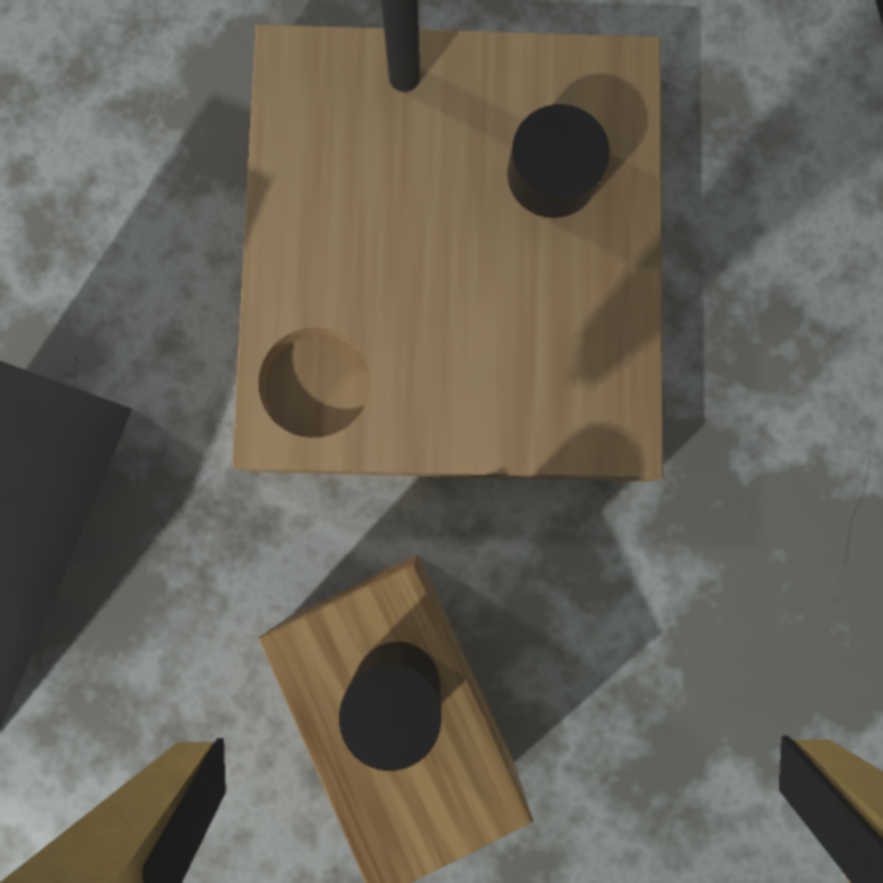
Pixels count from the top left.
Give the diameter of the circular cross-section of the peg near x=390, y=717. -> 0.8 inches
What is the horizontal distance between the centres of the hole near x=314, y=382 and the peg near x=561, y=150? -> 3.4 inches
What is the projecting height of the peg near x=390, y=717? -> 1.1 inches
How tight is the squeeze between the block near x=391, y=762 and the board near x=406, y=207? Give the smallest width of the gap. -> 0.9 inches
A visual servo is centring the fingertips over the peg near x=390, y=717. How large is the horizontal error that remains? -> 0.8 inches
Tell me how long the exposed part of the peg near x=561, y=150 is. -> 0.5 inches
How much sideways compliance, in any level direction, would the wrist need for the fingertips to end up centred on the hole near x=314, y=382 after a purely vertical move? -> 3.4 inches
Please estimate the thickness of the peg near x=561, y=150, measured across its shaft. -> 1.0 inches
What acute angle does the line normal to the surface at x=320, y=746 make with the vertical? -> 0°
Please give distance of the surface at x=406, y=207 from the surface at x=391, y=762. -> 5.5 inches
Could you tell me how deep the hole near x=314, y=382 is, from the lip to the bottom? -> 0.4 inches
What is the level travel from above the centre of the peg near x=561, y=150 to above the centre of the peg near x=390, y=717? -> 5.5 inches
